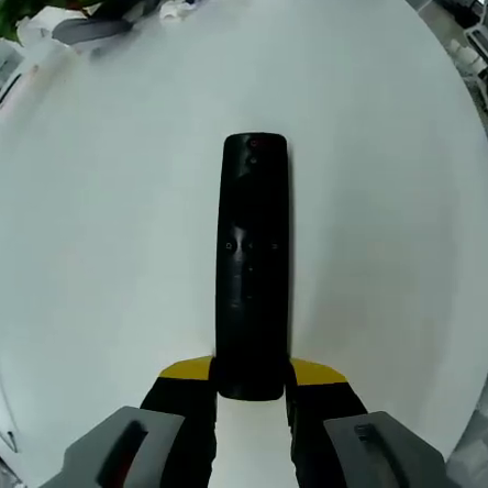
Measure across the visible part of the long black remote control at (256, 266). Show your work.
Real size ≈ 3.6 cm
Endpoints: (217, 265), (289, 267)
Size in the image = sqrt((289 - 217)^2 + (267 - 265)^2) = 72 px
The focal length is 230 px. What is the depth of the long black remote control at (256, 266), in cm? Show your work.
Depth = focal length * real size / size in the image = 230 * 3.6 / 72 = 11.5 cm
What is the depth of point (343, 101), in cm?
13.9
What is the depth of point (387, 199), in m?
0.129
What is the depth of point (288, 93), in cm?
14.2
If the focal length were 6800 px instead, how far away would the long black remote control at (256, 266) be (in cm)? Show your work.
Depth = focal length * real size / size in the image = 6800 * 3.6 / 72 = 340.0 cm
